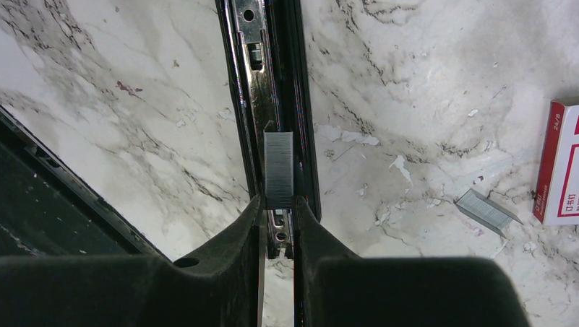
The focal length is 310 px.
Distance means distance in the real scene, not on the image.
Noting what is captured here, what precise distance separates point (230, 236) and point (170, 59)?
0.110 metres

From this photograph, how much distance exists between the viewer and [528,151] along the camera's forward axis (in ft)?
0.525

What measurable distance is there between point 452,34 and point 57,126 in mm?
223

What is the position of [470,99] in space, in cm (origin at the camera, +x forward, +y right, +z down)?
(15.2, 8.9, -3.1)

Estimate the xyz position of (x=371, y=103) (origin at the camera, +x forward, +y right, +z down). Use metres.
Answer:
(0.159, 0.042, -0.031)

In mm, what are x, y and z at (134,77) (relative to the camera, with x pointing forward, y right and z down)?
(168, -83, -46)

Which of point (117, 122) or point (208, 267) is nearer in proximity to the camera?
point (208, 267)

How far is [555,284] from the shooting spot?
0.199 meters

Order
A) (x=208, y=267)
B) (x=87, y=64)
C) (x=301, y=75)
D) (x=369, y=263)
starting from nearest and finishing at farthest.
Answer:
(x=369, y=263), (x=208, y=267), (x=301, y=75), (x=87, y=64)

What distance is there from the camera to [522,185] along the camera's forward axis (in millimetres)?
169

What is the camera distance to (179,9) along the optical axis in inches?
5.87

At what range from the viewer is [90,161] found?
7.83 inches

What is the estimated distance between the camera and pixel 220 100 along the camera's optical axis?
6.63 inches

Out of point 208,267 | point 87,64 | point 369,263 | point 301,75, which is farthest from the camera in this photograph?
point 87,64

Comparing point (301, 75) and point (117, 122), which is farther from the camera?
point (117, 122)

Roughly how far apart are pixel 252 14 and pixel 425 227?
154 mm

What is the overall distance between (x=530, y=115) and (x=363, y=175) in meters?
0.087

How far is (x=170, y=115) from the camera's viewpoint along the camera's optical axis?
0.578 feet

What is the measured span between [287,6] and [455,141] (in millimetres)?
108

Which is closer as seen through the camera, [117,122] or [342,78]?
[342,78]

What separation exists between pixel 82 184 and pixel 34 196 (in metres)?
0.043

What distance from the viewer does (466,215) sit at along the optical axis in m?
0.183

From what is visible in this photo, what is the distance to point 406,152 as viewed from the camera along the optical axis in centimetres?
16.9
